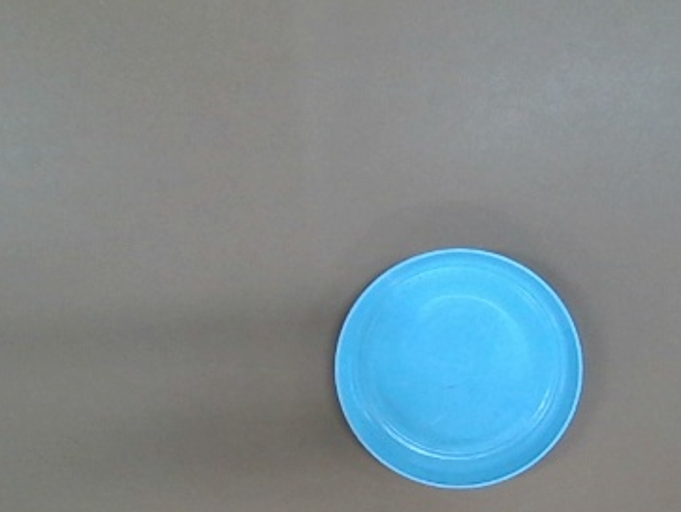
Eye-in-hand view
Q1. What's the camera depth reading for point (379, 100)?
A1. 583 millimetres

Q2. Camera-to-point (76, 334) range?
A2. 636 millimetres

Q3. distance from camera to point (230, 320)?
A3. 616 millimetres

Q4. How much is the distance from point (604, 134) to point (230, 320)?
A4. 336 millimetres

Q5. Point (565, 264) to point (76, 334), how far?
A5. 412 millimetres

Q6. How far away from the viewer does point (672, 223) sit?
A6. 557 millimetres

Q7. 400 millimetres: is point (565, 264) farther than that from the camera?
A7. yes

